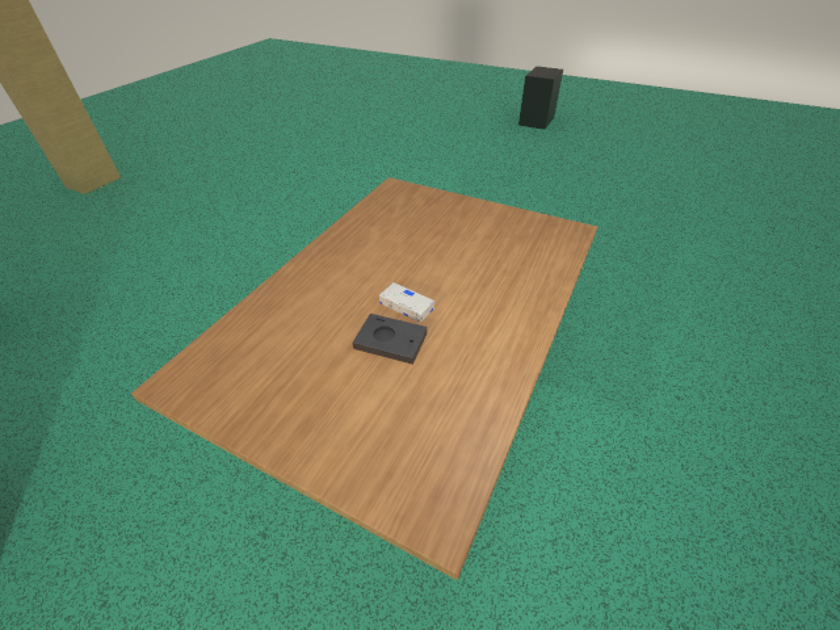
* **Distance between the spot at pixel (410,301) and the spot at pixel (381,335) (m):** 0.118
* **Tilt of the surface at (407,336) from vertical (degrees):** 89
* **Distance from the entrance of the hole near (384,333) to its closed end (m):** 0.012
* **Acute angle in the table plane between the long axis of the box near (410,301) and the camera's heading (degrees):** 55
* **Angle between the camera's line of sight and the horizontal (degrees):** 44
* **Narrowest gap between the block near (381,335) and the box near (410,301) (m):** 0.027
